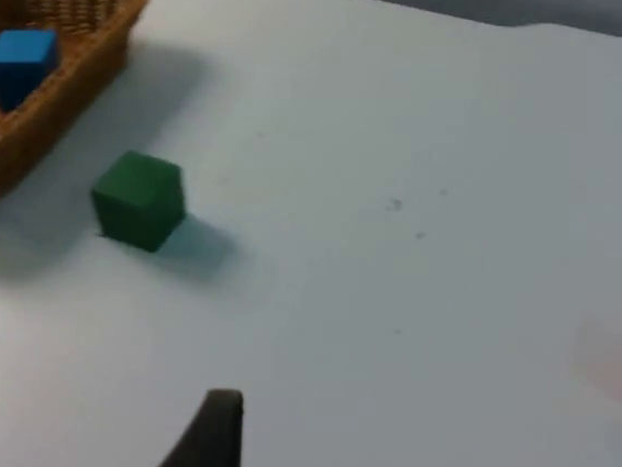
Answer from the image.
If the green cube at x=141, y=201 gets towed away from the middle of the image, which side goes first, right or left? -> Left
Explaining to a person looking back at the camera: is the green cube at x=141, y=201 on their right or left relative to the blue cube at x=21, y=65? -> Left
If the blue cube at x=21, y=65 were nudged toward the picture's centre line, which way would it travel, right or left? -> Right
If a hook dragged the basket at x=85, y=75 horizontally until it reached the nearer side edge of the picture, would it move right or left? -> Left
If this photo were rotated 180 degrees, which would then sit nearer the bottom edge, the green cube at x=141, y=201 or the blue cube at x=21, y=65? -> The blue cube
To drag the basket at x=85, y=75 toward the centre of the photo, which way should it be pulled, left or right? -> Right
